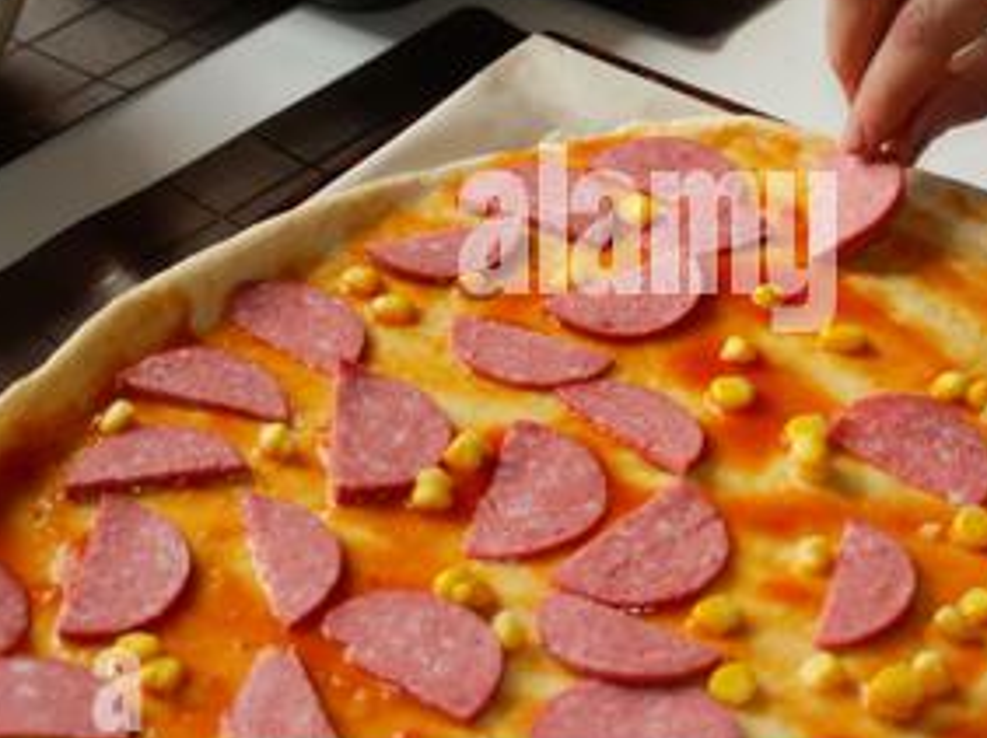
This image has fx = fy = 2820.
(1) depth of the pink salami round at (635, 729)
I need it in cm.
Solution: It's 92.9 cm away.
